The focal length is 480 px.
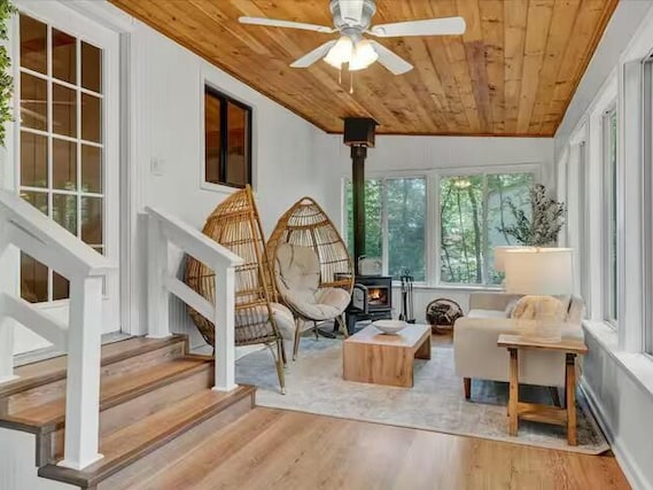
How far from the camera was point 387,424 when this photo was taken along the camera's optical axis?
3.07 metres

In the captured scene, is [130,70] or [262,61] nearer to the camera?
[130,70]

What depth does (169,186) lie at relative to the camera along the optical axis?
3933mm

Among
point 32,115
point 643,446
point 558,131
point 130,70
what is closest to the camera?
point 643,446

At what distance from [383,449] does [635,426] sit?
1298 millimetres

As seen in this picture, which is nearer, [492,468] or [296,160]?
[492,468]

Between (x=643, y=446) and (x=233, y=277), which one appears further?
(x=233, y=277)

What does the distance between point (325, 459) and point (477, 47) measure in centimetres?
296

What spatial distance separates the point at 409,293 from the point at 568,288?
3.83 metres

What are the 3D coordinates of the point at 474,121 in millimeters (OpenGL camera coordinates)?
(1734, 1451, -5563)

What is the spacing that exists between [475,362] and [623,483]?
3.79 ft

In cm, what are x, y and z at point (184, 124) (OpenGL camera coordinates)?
(-120, 102, -409)

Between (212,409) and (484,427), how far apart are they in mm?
1696

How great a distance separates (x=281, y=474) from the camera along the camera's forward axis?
247 cm

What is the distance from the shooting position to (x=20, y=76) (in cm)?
287

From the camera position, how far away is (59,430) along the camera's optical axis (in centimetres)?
225

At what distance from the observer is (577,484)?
2.31 m

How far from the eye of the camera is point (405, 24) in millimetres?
2543

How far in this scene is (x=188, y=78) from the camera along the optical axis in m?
4.14

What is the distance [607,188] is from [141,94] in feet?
12.0

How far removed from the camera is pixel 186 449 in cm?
270

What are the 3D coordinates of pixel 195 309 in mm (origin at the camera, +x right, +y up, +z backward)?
(-936, -461, -3470)

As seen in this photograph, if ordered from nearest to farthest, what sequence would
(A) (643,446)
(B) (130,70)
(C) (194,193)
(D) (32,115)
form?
(A) (643,446)
(D) (32,115)
(B) (130,70)
(C) (194,193)
